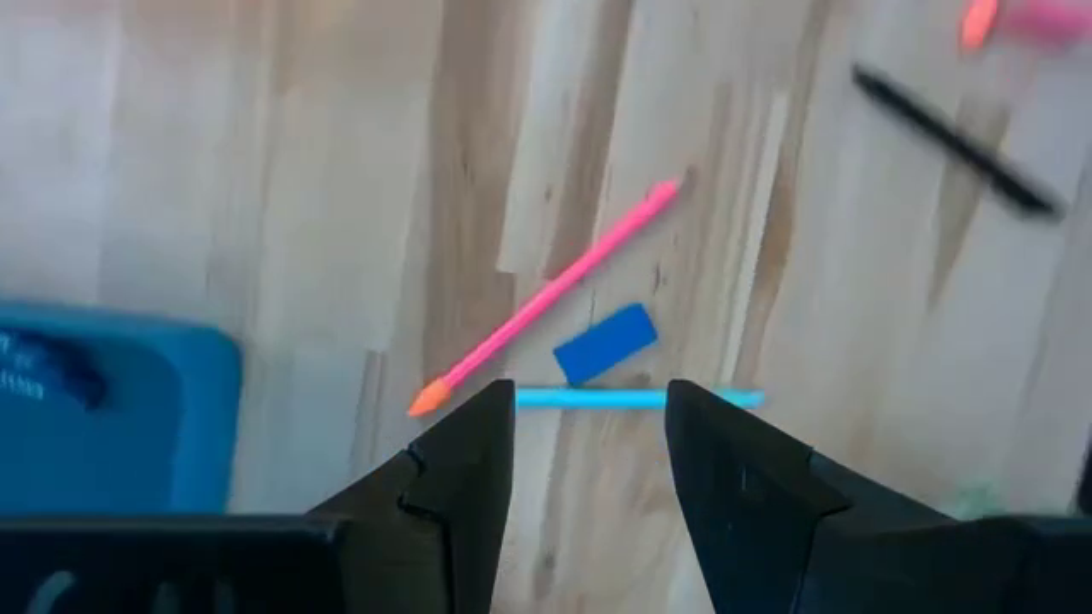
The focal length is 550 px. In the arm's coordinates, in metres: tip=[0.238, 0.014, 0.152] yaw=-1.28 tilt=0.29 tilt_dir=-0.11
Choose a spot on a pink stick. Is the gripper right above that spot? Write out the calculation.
Pink stick: pixel (546, 306)
Where the gripper would land: (533, 322)
Offset right in the image ≈ 0.007 m
Offset up in the image ≈ 0.008 m
Image right, in the arm's axes = (cos(yaw), sin(yaw)) = (cos(-1.28), sin(-1.28)) = (0.287, -0.958)
Image up, in the arm's axes = (-sin(yaw), cos(yaw)) = (0.958, 0.287)
Move = offset right × image right + offset up × image up = 0.007 × (0.287, -0.958) + 0.008 × (0.958, 0.287) = (0.010, -0.004) m
Goal = tip + move = (0.238, 0.014) + (0.010, -0.004) = (0.248, 0.010) m
Distance to move = √(0.010² + (-0.004)²) = 0.011 m
Lined up (within 0.02 m)? 0.011 < 0.02, so yes
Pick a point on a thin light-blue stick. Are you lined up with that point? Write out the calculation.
Thin light-blue stick: pixel (635, 398)
Where the gripper would land: (533, 322)
Offset right in the image ≈ 0.053 m
Offset up in the image ≈ -0.040 m
Image right, in the arm's axes = (cos(yaw), sin(yaw)) = (cos(-1.28), sin(-1.28)) = (0.287, -0.958)
Image up, in the arm's axes = (-sin(yaw), cos(yaw)) = (0.958, 0.287)
Move = offset right × image right + offset up × image up = 0.053 × (0.287, -0.958) + (-0.040) × (0.958, 0.287) = (-0.023, -0.062) m
Goal = tip + move = (0.238, 0.014) + (-0.023, -0.062) = (0.215, -0.048) m
Distance to move = √((-0.023)² + (-0.062)²) = 0.066 m
Lined up (within 0.02 m)? 0.066 ≥ 0.02, so no
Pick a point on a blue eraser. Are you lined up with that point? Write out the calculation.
Blue eraser: pixel (608, 343)
Where the gripper would land: (533, 322)
Offset right in the image ≈ 0.038 m
Offset up in the image ≈ -0.011 m
Image right, in the arm's axes = (cos(yaw), sin(yaw)) = (cos(-1.28), sin(-1.28)) = (0.287, -0.958)
Image up, in the arm's axes = (-sin(yaw), cos(yaw)) = (0.958, 0.287)
Move = offset right × image right + offset up × image up = 0.038 × (0.287, -0.958) + (-0.011) × (0.958, 0.287) = (0.000, -0.040) m
Goal = tip + move = (0.238, 0.014) + (0.000, -0.040) = (0.238, -0.026) m
Distance to move = √(0.000² + (-0.040)²) = 0.040 m
Lined up (within 0.02 m)? 0.040 ≥ 0.02, so no
